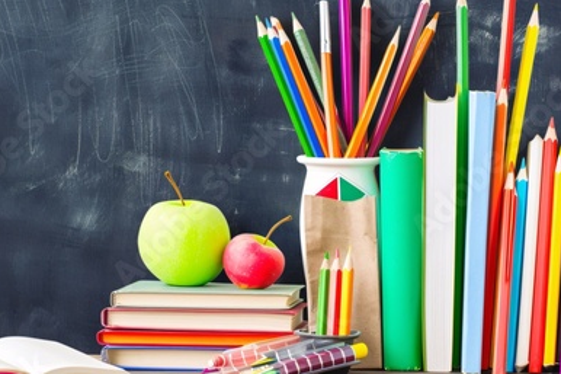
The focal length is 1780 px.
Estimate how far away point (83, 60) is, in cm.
153.3
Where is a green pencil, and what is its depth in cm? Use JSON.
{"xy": [461, 170], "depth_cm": 139.5}
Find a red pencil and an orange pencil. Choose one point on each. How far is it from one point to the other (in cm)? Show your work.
Red pencil: at (542, 246), depth ≈ 138.8 cm
Orange pencil: at (494, 214), depth ≈ 139.2 cm
Offset in the image plane ≈ 4.4 cm
Depth offset = 139.2 - 138.8 = 0.4 cm
Total distance = √(offset in the image plane² + depth offset²) = √(4.4² + 0.4²) = 4.4 cm
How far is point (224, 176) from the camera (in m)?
1.526
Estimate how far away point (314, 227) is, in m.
1.419
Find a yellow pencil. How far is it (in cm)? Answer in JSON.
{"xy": [554, 261], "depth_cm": 138.9}
